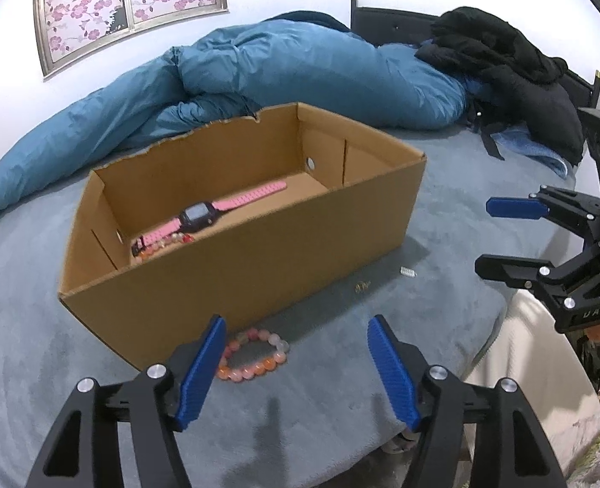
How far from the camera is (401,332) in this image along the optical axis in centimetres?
20.1

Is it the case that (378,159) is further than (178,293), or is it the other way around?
(378,159)

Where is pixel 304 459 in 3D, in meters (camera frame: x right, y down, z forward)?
(0.004, 0.143, 0.131)

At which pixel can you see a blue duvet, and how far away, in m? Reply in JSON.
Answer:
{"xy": [293, 77], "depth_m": 0.438}

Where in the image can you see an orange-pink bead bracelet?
[253,355]

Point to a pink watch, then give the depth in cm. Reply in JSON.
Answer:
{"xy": [208, 215], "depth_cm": 30.4}

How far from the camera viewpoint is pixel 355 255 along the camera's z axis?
0.231 m

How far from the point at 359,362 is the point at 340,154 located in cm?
23.5

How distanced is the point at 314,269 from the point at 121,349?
163 mm

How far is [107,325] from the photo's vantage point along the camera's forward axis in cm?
12.6

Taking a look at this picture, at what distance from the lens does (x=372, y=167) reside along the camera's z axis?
0.877ft

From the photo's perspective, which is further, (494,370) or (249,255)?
(494,370)

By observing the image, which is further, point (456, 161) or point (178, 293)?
point (456, 161)

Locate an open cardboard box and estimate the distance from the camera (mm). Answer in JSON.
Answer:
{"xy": [250, 268], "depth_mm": 165}

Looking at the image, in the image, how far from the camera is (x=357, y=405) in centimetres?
15.9

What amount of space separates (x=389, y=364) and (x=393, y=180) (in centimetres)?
14.5

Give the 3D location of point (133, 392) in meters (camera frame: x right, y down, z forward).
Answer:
(-0.050, 0.044, 0.058)

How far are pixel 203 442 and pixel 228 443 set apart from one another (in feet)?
0.061

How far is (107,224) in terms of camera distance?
0.773ft

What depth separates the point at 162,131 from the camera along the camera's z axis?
1.862 feet

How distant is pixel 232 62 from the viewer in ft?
1.427
